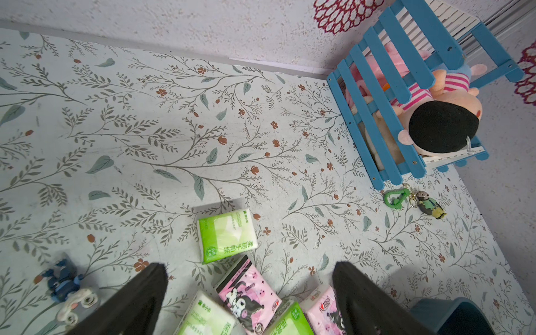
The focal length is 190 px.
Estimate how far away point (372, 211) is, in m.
0.394
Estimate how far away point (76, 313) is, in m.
0.178
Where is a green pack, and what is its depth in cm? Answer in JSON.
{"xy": [227, 235], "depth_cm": 25.4}
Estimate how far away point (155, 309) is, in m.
0.084
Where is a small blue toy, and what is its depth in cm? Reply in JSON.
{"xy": [62, 278], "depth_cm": 19.2}
